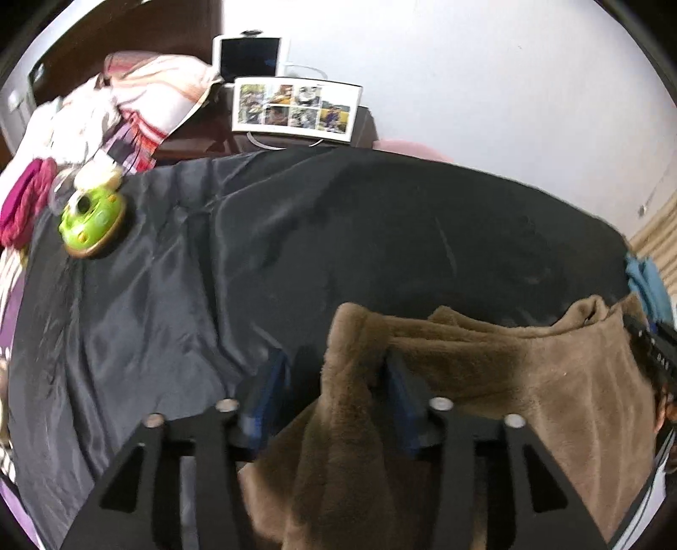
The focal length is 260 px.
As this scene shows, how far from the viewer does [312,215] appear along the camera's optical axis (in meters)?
0.188

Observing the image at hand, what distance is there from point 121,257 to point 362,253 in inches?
7.34

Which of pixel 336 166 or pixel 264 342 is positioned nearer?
pixel 264 342

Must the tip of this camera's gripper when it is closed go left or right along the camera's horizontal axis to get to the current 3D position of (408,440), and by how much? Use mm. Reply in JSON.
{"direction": "right", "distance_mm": 22}

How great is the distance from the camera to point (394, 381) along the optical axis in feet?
0.289

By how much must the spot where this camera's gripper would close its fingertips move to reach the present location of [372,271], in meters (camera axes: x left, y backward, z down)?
(-0.026, -0.044, -0.047)

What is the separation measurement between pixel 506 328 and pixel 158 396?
8.48 inches

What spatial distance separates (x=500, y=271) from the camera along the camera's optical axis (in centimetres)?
19.5

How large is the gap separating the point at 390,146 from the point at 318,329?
2.322 ft

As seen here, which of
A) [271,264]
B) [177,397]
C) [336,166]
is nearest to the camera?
[177,397]

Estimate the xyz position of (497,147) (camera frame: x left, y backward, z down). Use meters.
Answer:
(-0.542, -0.647, -0.472)

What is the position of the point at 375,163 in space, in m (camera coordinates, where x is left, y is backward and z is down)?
(-0.040, -0.229, -0.121)

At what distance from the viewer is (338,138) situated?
51.1cm

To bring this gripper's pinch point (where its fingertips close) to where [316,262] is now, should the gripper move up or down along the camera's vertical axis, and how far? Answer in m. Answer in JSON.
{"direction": "up", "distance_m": 0.053}

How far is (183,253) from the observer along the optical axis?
159 mm

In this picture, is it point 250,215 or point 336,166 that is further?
point 336,166

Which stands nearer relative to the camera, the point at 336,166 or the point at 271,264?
the point at 271,264

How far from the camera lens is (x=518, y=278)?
19.6cm

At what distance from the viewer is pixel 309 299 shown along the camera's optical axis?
0.160m

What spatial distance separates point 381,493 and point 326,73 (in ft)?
2.884

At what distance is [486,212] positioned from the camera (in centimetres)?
22.8

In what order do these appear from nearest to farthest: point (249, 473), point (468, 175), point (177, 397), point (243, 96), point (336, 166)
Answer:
point (249, 473), point (177, 397), point (336, 166), point (468, 175), point (243, 96)

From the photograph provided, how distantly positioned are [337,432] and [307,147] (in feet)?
0.800

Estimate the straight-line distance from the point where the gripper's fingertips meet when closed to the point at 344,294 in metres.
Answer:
0.047

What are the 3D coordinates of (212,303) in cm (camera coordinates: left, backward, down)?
(7.5, -14.8, 0.9)

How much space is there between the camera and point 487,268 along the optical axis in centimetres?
19.4
